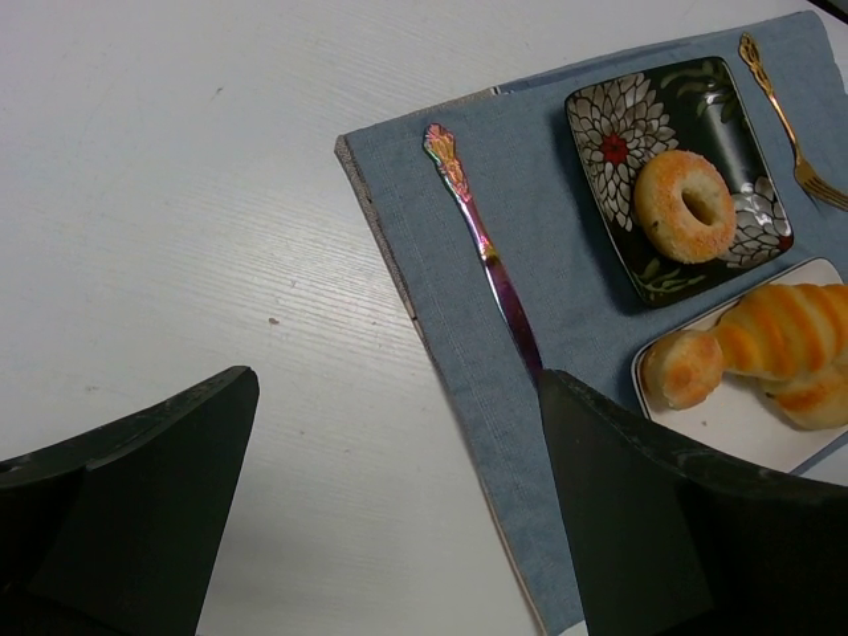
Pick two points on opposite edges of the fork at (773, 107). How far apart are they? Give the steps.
True size ~ 18.3 cm
Edges: (738, 49), (832, 204)
Size in pixels = sqrt((832 - 738)**2 + (204 - 49)**2) = 181 px
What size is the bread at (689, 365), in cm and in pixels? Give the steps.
True size ~ 6.2 cm
Edges: (646, 387), (720, 350)
Size in pixels = sqrt((720 - 646)**2 + (387 - 350)**2) = 83 px
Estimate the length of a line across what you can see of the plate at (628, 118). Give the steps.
True size ~ 19.5 cm
Edges: (638, 73), (719, 282)
Size in pixels = sqrt((719 - 638)**2 + (282 - 73)**2) = 224 px
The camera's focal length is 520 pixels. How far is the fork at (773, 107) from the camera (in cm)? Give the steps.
Depth = focal length * true size / size in pixels = 520 * 18.3 / 181 = 52.6 cm
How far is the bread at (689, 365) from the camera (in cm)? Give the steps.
Depth = focal length * true size / size in pixels = 520 * 6.2 / 83 = 38.8 cm
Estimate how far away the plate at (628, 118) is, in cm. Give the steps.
Depth = focal length * true size / size in pixels = 520 * 19.5 / 224 = 45.3 cm
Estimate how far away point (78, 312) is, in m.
0.330
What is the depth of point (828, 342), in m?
0.395
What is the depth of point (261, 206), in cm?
36.8
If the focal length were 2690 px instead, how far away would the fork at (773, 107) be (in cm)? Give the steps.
Depth = focal length * true size / size in pixels = 2690 * 18.3 / 181 = 272.0 cm
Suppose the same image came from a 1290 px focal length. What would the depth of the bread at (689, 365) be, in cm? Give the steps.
Depth = focal length * true size / size in pixels = 1290 * 6.2 / 83 = 96.4 cm
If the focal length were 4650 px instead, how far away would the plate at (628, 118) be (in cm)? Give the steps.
Depth = focal length * true size / size in pixels = 4650 * 19.5 / 224 = 404.8 cm
